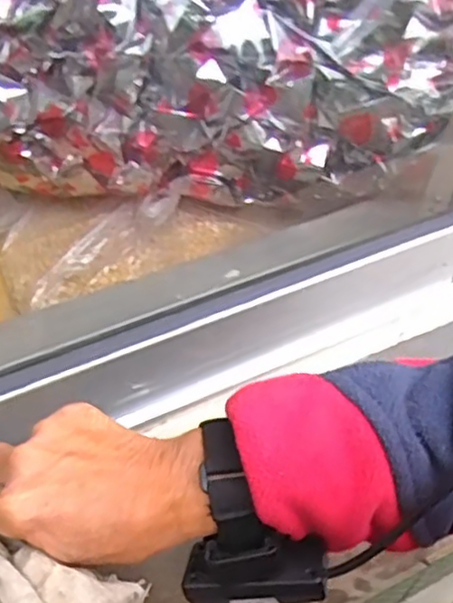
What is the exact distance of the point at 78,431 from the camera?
322 millimetres

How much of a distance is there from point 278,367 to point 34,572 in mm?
252

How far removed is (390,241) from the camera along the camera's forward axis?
469mm

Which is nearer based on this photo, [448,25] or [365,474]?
[365,474]

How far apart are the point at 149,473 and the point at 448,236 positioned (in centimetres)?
29.9

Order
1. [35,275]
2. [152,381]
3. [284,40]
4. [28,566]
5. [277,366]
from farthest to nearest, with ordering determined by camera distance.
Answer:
[35,275] > [284,40] > [277,366] > [152,381] > [28,566]

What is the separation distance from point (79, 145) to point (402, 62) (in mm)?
288

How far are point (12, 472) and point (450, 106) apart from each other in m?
0.482

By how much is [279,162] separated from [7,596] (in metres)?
0.446

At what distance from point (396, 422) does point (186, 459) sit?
0.325 ft

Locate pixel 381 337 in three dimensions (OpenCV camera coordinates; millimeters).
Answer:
(123, 30, 534)

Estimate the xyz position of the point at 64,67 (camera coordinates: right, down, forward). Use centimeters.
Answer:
(-14.5, -20.7, 61.4)

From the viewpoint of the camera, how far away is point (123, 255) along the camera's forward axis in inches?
26.53

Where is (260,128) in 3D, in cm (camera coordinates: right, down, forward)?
(2.9, -14.9, 60.1)

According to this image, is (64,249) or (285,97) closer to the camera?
(285,97)

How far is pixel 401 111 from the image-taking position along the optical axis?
59.7 centimetres

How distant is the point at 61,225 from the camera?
2.342ft

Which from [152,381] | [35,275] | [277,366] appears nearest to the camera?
[152,381]

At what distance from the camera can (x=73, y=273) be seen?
0.671m

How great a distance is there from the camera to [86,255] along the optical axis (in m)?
0.678

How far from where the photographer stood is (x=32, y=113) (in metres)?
0.599

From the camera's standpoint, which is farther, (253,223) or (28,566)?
(253,223)

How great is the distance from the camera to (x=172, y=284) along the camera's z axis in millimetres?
560
